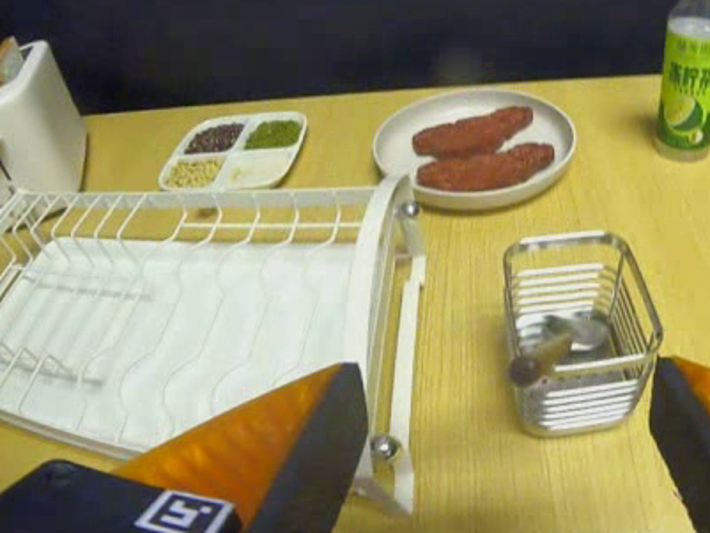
white dish rack (x, y) = [142, 316]
